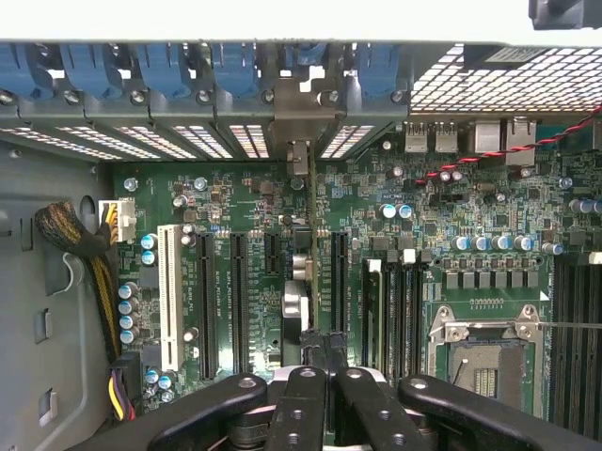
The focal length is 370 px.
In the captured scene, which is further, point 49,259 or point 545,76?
point 49,259

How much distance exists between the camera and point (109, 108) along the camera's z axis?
0.12 meters

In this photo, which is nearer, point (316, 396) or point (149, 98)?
point (316, 396)

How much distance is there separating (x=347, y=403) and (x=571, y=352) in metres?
0.22

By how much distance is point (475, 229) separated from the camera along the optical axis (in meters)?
0.23

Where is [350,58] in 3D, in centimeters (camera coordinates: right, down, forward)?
(1.5, -5.2, 11.2)

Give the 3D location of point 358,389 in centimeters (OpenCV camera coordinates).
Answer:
(1.6, 4.3, 9.9)

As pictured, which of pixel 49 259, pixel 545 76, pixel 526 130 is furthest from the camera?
pixel 526 130

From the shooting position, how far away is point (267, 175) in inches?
8.91

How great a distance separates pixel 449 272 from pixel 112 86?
0.21m

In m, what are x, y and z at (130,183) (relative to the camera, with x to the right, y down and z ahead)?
(-0.103, -0.028, 0.223)

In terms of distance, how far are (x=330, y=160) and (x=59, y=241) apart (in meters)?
0.14

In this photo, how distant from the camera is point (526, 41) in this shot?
3.11 inches

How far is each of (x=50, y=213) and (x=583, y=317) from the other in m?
0.31

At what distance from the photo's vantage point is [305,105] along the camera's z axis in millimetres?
115

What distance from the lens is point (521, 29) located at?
0.257ft

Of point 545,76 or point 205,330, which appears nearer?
point 545,76

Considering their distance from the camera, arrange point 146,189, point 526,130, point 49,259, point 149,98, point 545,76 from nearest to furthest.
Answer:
point 149,98
point 545,76
point 49,259
point 526,130
point 146,189

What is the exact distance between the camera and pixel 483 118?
0.20 meters

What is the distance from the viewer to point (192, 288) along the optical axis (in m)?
0.23

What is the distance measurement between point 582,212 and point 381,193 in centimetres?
12.7

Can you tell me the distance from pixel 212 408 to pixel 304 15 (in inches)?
3.56

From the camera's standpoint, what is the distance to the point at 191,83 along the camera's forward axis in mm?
112
